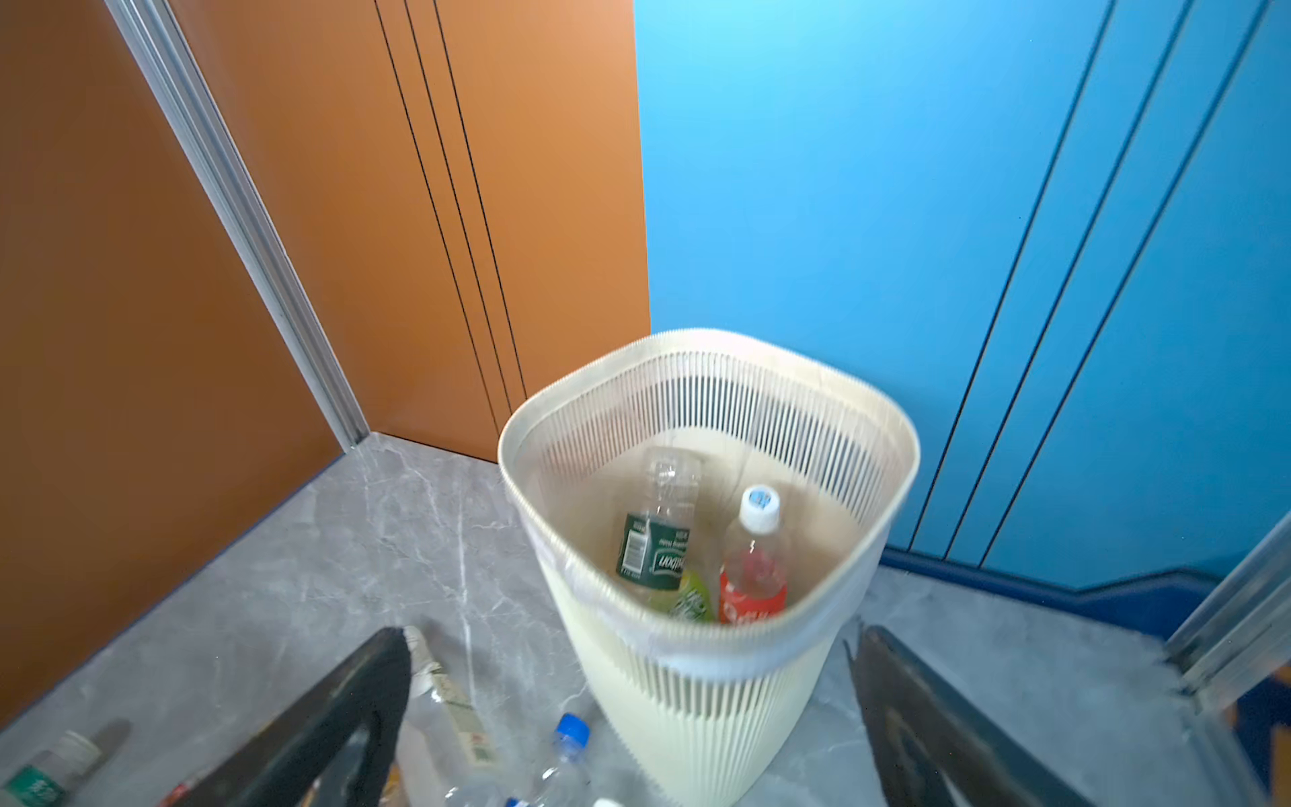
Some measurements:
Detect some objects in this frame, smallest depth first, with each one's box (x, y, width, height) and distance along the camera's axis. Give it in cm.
- white plastic basket: [498, 330, 421, 477]; 26.0 cm
- bottle with red label: [719, 485, 68, 139]; 39.1 cm
- bottle with blue cap: [506, 713, 84, 94]; 41.0 cm
- bottle with green label: [615, 447, 96, 174]; 43.0 cm
- clear plastic bottle: [396, 627, 107, 180]; 43.3 cm

